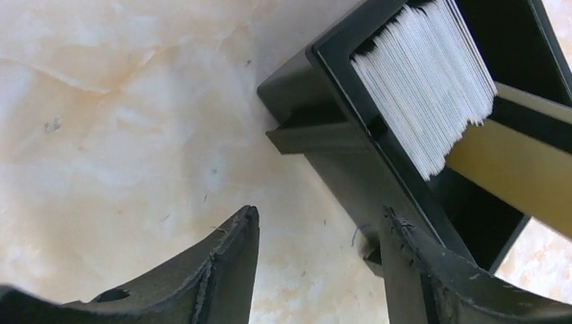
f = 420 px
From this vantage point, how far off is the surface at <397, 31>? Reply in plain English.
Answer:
Measured from the camera, the surface at <397, 31> is 5.7 inches away.
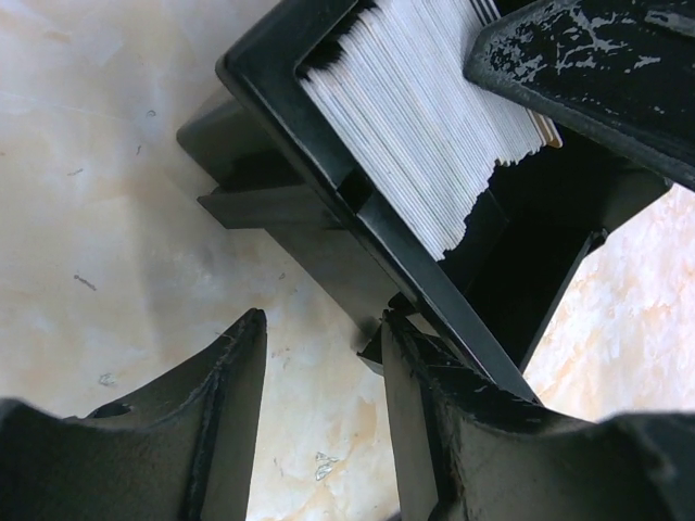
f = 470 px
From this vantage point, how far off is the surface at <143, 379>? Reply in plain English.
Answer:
Measured from the camera, the surface at <143, 379> is 5.8 inches away.
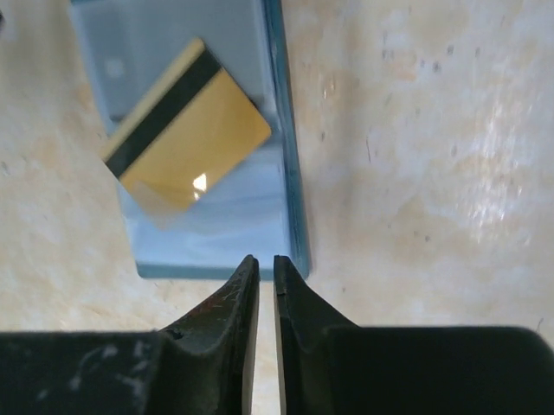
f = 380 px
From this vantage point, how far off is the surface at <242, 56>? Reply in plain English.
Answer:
Measured from the camera, the surface at <242, 56> is 6.5 inches away.
